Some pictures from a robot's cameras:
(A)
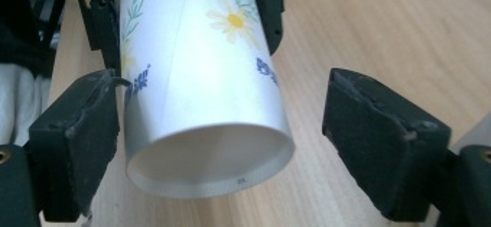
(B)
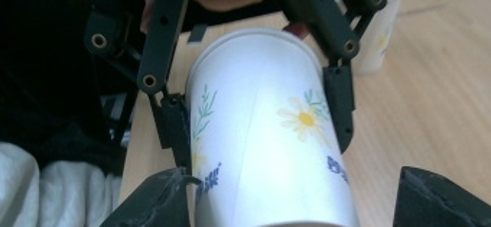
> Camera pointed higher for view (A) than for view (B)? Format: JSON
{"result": "no"}
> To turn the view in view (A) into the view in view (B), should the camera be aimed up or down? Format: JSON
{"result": "up"}
